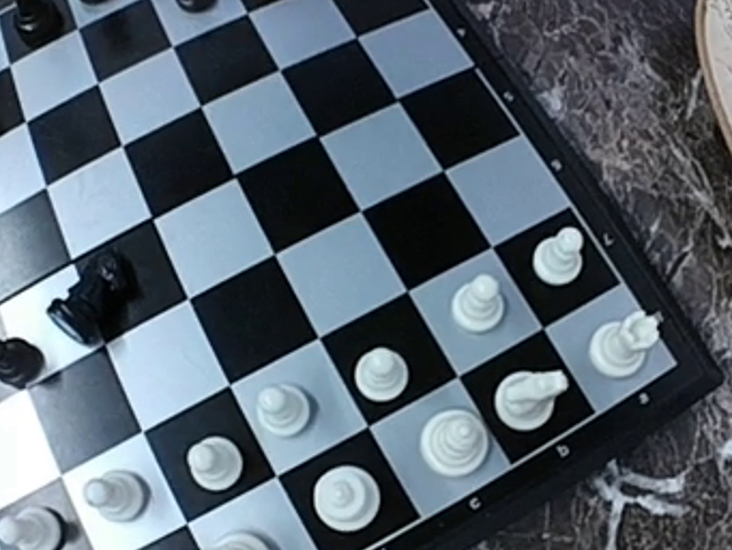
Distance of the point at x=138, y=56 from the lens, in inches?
Approximately 10.5 in.
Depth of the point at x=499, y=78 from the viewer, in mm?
I'd say 259 mm.
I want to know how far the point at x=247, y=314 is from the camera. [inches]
About 9.1 in from the camera.
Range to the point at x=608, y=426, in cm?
It's about 21.6 cm away.
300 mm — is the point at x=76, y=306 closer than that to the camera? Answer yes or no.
yes
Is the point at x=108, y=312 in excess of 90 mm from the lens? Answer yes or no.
yes
